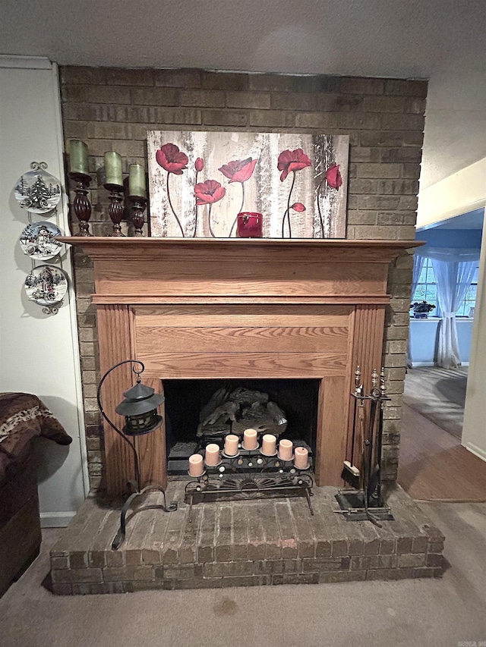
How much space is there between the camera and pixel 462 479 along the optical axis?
221 cm

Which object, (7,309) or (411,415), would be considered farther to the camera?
(411,415)

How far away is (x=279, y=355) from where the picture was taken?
66.3 inches

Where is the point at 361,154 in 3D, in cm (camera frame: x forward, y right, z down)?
(167, 65, -93)

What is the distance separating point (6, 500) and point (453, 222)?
17.4ft

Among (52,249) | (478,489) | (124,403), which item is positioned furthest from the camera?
(478,489)

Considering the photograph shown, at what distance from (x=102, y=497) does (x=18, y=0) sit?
2.32 meters

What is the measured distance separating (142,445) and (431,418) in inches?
120

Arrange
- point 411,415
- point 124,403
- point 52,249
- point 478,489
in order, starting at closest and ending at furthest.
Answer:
point 124,403 → point 52,249 → point 478,489 → point 411,415

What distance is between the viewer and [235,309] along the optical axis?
1.64 meters

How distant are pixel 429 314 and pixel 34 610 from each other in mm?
6192

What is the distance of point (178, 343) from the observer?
5.42 feet

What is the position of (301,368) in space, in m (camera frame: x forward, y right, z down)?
(1.70, 0.32, 0.25)

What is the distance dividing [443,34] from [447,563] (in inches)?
99.2

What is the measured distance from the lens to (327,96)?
5.35 ft

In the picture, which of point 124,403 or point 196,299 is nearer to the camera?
point 124,403

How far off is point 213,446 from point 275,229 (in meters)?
1.25

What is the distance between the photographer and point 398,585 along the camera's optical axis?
142 centimetres

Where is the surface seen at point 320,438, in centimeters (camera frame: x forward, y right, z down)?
(174, 44, 66)

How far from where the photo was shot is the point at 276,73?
160cm

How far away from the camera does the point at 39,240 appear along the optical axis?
1589 mm

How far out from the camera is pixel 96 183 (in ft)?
5.34

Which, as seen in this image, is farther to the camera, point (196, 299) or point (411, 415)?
point (411, 415)
